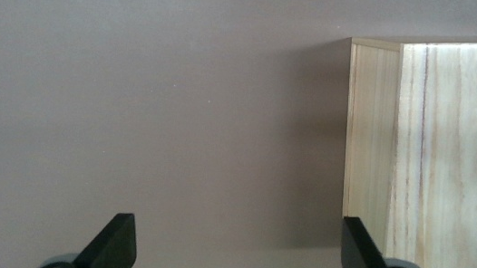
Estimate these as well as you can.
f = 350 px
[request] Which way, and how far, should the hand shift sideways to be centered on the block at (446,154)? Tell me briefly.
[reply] About 23.8 centimetres to the right.
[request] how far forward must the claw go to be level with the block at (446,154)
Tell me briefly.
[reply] Around 26.5 centimetres to go.
